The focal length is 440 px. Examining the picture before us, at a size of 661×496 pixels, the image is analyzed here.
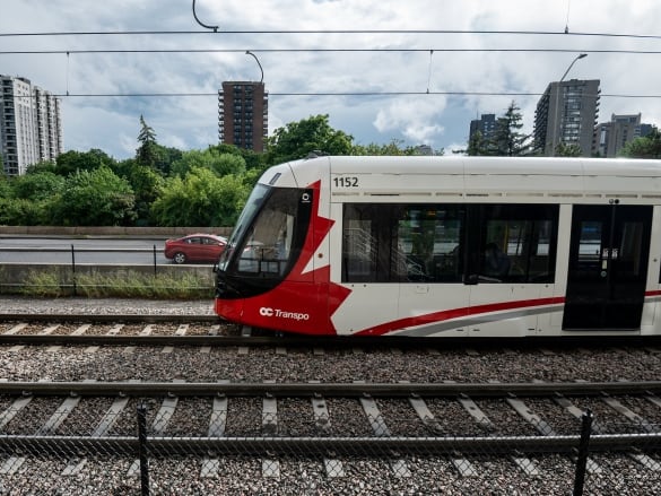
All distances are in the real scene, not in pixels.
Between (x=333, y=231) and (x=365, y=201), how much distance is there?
0.68 m

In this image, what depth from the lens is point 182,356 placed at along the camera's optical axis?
6.76m

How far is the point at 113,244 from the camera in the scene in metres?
25.3

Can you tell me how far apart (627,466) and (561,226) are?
3839 mm

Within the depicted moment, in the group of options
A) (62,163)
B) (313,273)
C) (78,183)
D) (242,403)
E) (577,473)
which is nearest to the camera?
(577,473)

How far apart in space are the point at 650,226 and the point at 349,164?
498 cm

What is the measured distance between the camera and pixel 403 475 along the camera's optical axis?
4.11 meters

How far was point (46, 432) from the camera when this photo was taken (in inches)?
179

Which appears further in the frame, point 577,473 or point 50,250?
point 50,250

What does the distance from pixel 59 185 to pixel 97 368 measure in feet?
142

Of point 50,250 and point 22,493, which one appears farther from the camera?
point 50,250

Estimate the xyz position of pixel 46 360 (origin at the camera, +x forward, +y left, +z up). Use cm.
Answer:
(639, 439, -175)

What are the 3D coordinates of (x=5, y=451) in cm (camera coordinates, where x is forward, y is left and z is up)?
(402, 320, -200)

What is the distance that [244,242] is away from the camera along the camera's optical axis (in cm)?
692

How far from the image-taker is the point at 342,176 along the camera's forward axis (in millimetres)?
6875

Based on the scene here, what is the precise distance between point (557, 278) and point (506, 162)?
6.70 ft

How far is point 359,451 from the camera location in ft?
14.2

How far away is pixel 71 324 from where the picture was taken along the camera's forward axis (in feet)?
26.8

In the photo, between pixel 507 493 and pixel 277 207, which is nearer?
pixel 507 493

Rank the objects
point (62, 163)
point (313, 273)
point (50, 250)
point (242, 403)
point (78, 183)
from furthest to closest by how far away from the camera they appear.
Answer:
point (62, 163), point (78, 183), point (50, 250), point (313, 273), point (242, 403)

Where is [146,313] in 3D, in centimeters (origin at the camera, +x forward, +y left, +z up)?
(910, 397, -141)

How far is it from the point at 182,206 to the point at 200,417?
28162 millimetres

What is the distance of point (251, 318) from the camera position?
7035 mm
